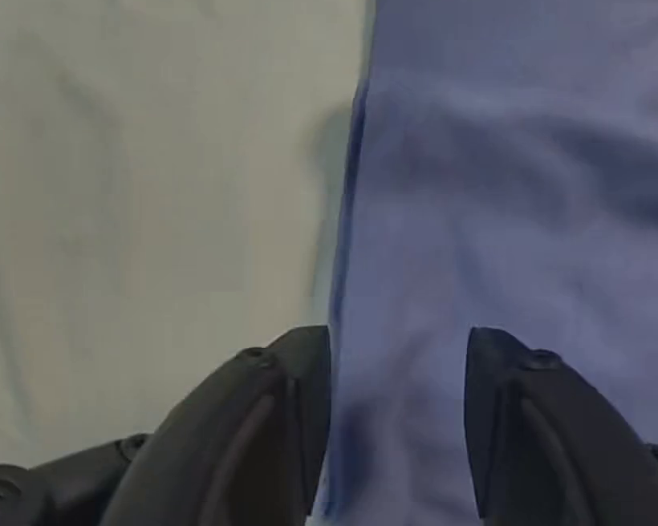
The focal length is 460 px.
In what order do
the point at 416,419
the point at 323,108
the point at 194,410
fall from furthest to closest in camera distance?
the point at 323,108
the point at 416,419
the point at 194,410

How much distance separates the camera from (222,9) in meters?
0.211

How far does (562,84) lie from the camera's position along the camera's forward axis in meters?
0.179

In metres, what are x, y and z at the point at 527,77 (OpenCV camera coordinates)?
(0.091, -0.083, 0.182)

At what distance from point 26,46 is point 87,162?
11.1cm

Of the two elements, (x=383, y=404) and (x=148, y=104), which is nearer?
(x=383, y=404)

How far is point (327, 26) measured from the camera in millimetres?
201

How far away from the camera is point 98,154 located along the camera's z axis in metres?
0.196

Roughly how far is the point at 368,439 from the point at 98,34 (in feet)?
0.800

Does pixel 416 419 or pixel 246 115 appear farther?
pixel 246 115

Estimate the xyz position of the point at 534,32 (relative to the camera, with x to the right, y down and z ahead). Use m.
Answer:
(0.101, -0.112, 0.187)

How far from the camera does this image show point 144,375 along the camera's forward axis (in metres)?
0.172

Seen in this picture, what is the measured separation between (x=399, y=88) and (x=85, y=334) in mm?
172

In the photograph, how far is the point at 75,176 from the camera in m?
0.194

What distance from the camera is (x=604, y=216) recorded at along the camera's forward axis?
167 mm

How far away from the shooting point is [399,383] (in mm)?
164

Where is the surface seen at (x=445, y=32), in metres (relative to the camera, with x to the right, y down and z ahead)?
(0.055, -0.110, 0.193)

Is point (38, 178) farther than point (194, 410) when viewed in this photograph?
Yes

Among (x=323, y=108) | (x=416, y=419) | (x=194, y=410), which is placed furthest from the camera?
(x=323, y=108)

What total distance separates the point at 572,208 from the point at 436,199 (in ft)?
0.190

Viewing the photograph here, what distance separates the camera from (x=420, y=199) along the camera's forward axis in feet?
0.580

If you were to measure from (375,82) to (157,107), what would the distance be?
104 mm

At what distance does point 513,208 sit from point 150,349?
0.155m
